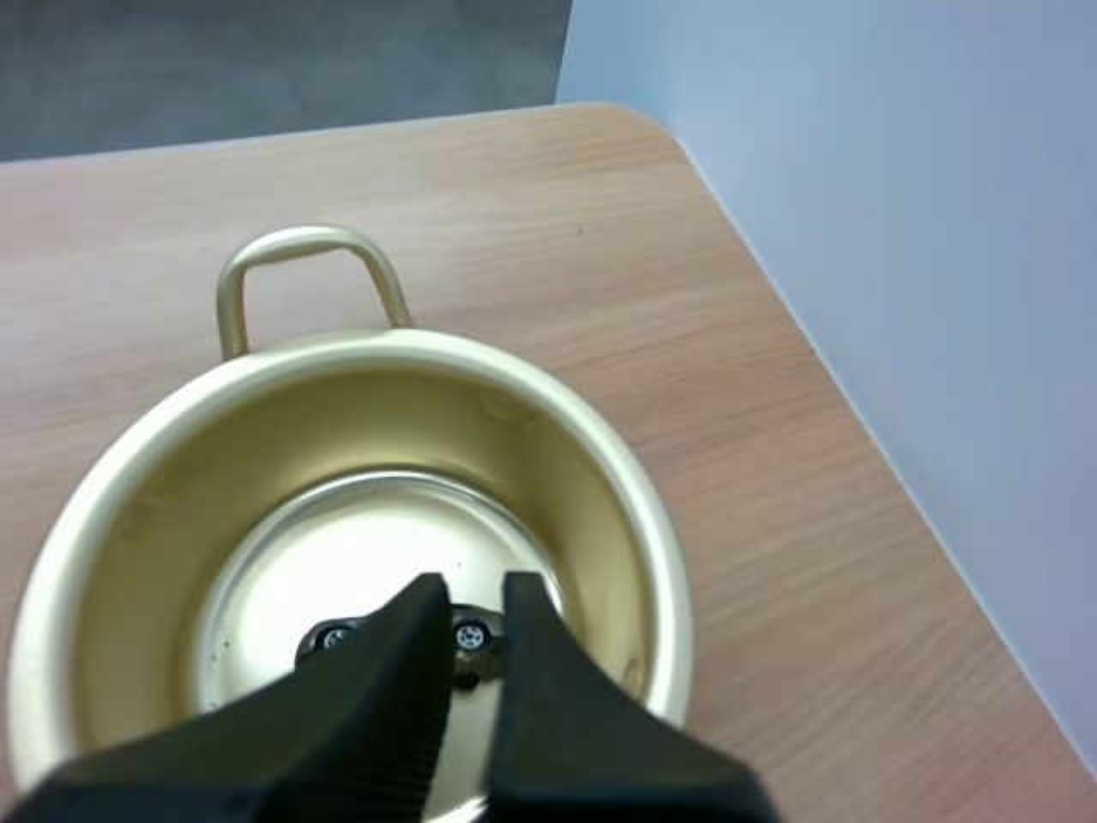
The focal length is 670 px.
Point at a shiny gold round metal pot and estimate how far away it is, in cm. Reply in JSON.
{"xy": [333, 467], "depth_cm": 23.0}
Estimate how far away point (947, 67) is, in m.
0.230
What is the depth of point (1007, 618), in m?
0.269
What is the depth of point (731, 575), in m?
0.265
